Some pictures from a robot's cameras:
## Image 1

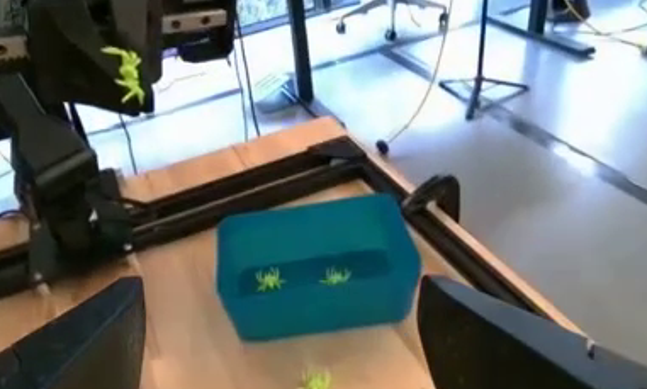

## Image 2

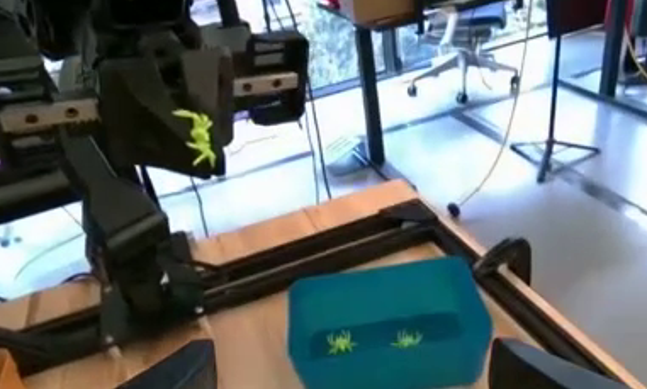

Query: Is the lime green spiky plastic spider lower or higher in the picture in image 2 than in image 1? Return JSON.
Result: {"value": "lower"}
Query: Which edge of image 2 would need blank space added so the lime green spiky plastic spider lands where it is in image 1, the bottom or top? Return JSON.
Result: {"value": "bottom"}
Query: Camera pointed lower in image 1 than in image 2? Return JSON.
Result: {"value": "yes"}
